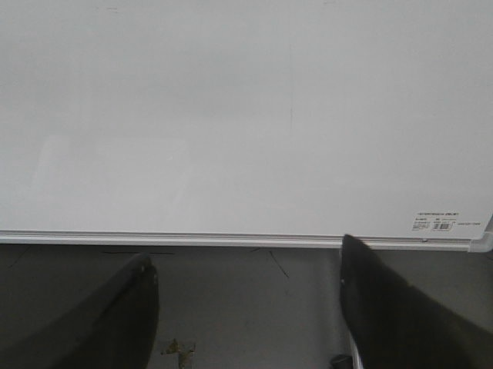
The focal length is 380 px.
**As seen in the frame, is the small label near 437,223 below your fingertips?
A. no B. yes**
A. no

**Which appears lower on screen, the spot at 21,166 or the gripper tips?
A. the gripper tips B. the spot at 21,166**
A. the gripper tips

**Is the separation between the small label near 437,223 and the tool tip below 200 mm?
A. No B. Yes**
A. No

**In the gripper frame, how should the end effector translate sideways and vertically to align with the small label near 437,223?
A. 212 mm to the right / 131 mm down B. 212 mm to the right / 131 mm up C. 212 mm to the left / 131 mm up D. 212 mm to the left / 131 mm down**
A. 212 mm to the right / 131 mm down

